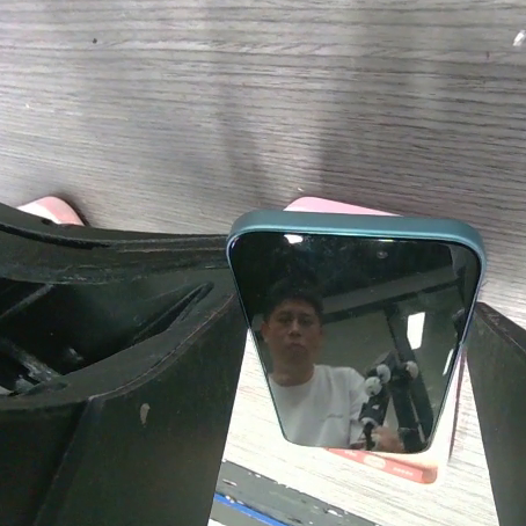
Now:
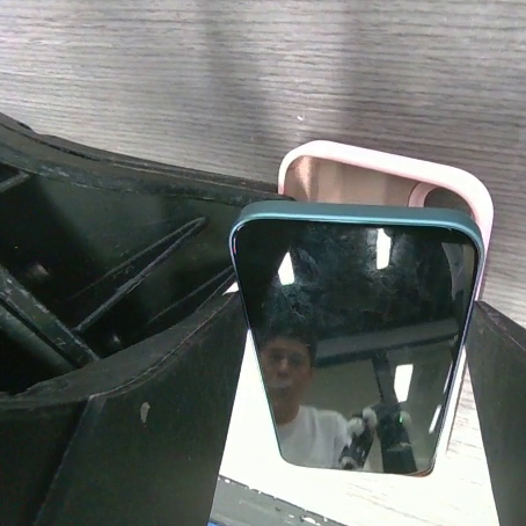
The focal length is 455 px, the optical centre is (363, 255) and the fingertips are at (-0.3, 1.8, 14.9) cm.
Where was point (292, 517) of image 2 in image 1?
[317, 508]
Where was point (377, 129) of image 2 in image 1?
[370, 202]
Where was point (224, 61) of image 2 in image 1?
[228, 138]
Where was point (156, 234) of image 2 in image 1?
[169, 303]
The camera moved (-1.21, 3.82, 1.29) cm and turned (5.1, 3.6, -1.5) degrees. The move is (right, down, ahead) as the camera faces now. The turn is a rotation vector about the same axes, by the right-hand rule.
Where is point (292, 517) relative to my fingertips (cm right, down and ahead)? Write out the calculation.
Match in image 1: (317, 508)
Lens distortion: small
Corrected for the turn = (317, 508) rotated by (-5.1, -3.6, 1.5) degrees = (277, 565)
Shift in y = 565 − 517 = 48 px
Pixels from centre = 565 − 255 = 310 px
Depth = (focal length × move down − pixels from centre × move ahead) ÷ shift = (455 × 3.82 − 310 × 1.29) ÷ 48 = (1738.1 − 399.9) ÷ 48 = 1338.2 ÷ 48 = 27.9 cm
Right of the camera = (x − centre x) × depth ÷ focal length = (292 − 363) × 27.9 ÷ 455 = -4.4 cm
Down from the camera = (y − centre y) × depth ÷ focal length = (517 − 255) × 27.9 ÷ 455 = 16.1 cm
Offset = (right, down, depth) − fingertips = (-4.4, 16.1, 27.9) − (-0.3, 1.8, 14.9) = (-4.1, 14.3, 13.0) cm
Between the fingers? no
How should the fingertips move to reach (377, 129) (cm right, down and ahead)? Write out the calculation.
Match in image 1: (370, 202)
Lens distortion: small
Corrected for the turn = (370, 202) rotated by (-5.1, -3.6, 1.5) degrees = (342, 243)
Shift in y = 243 − 129 = 114 px
Pixels from centre = 243 − 255 = -12 px
Depth = (focal length × move down − pixels from centre × move ahead) ÷ shift = (455 × 3.82 − (-12) × 1.29) ÷ 114 = (1738.1 − (-15.48)) ÷ 114 = 1753.58 ÷ 114 = 15.4 cm
Right of the camera = (x − centre x) × depth ÷ focal length = (377 − 363) × 15.4 ÷ 455 = 0.5 cm
Down from the camera = (y − centre y) × depth ÷ focal length = (129 − 255) × 15.4 ÷ 455 = -4.3 cm
Offset = (right, down, depth) − fingertips = (0.5, -4.3, 15.4) − (-0.3, 1.8, 14.9) = (0.8, -6.1, 0.5) cm
Between the fingers? no
